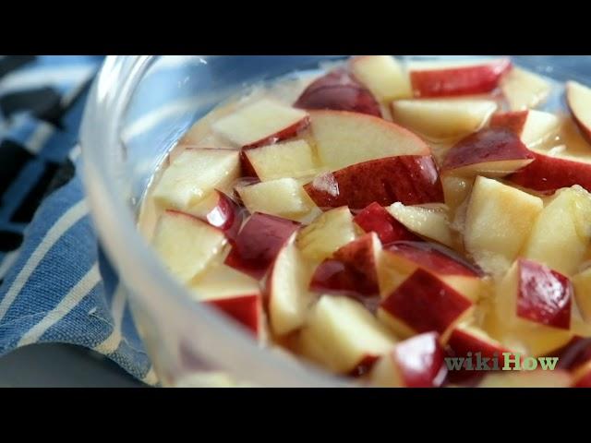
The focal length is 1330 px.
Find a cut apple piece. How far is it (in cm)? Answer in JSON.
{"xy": [379, 183], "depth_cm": 38.7}
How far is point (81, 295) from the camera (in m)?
0.428
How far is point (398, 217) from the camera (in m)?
0.373
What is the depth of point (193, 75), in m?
0.455
